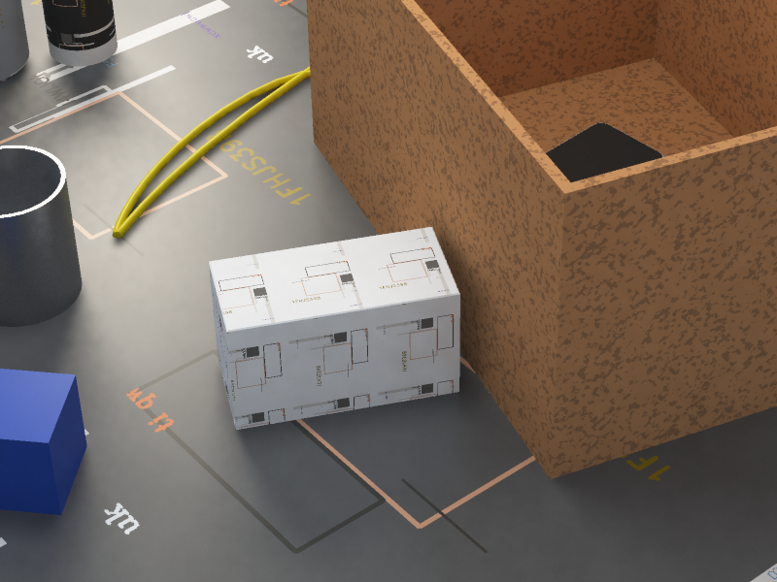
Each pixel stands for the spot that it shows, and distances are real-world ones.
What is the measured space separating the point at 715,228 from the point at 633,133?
36.7 centimetres

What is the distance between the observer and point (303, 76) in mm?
1543

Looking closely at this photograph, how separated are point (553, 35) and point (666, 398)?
411 millimetres

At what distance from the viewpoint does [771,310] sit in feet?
3.883

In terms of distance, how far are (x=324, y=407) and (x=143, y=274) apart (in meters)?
0.199

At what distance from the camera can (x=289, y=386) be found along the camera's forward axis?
1220 millimetres

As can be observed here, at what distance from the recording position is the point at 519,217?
1.126m

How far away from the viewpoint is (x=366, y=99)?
133.2 cm

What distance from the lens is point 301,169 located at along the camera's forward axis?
1453mm

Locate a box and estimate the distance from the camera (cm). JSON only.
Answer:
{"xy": [336, 327], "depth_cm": 119.8}

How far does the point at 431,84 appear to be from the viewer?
1.204 meters

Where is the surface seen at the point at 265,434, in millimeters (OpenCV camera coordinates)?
(-78, 91, 1230)

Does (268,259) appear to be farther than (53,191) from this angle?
No

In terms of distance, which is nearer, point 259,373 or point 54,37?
point 259,373

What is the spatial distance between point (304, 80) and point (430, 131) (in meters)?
0.339

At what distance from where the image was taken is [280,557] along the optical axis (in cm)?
114.8

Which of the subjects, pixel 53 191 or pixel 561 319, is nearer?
pixel 561 319

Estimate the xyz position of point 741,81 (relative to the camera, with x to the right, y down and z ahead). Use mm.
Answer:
(263, -156, 1436)
